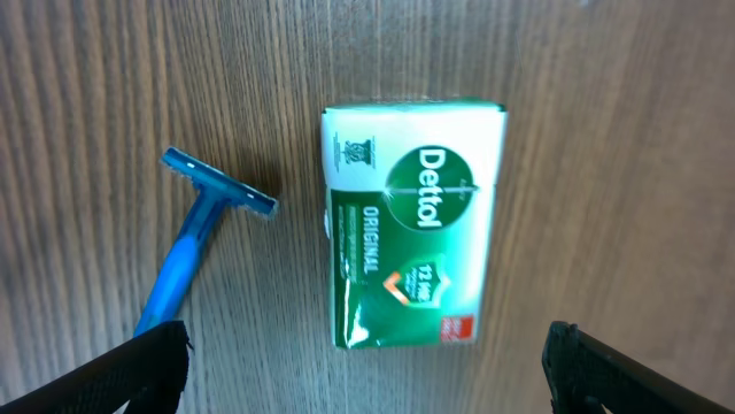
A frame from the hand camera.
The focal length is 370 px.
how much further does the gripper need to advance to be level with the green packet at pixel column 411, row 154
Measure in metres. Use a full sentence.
Projected onto the approach axis, the distance from the fingertips to the green packet at pixel column 411, row 154 comes to 0.039 m.

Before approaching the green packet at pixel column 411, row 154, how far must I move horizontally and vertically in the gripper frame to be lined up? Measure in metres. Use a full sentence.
To center the green packet at pixel column 411, row 154 on the tool axis, the gripper moves 0.014 m to the right and 0.037 m up.

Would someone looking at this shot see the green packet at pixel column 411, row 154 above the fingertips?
Yes.

